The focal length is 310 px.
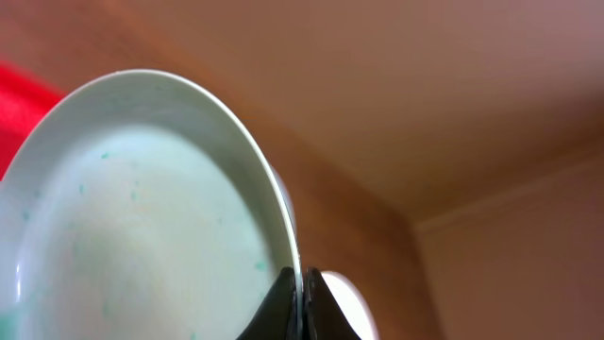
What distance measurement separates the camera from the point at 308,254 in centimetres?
47.3

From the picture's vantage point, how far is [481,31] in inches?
17.70

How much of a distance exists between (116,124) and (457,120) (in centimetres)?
59.7

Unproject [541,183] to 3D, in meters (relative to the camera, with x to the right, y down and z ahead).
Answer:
(0.557, 0.034, 0.697)

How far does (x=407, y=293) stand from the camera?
691 mm

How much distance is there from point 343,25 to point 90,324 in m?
0.434

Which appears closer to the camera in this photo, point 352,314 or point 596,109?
point 352,314

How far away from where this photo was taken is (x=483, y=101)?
1.819ft

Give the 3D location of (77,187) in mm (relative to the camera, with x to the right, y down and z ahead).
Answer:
(-104, 9, 143)

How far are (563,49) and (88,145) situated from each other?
2.097ft

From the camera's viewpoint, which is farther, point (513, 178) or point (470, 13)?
point (513, 178)

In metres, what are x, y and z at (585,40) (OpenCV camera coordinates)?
(0.438, -0.197, 0.465)

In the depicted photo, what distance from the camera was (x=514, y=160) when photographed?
2.266 feet

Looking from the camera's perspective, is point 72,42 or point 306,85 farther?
point 306,85

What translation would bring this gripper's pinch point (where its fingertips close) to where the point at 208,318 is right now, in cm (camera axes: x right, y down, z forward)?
(-3.6, 2.5, 2.8)

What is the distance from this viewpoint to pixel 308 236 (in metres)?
0.495

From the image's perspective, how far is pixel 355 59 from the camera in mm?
476

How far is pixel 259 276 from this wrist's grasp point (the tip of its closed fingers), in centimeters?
2.6

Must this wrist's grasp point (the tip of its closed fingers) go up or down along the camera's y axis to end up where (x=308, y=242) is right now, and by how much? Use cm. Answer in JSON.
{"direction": "down", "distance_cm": 8.2}

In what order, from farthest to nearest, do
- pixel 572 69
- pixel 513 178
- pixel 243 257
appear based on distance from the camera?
pixel 513 178 > pixel 572 69 > pixel 243 257

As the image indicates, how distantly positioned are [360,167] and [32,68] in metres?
0.571

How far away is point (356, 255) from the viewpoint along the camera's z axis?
0.590 meters

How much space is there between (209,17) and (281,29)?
3.91 inches

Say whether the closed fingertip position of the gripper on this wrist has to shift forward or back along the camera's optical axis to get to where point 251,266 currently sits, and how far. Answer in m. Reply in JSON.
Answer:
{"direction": "forward", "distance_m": 0.022}

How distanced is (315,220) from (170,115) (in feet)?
1.394

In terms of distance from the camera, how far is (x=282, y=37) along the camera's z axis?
44.3 centimetres

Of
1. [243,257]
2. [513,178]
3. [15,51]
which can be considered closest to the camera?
[243,257]
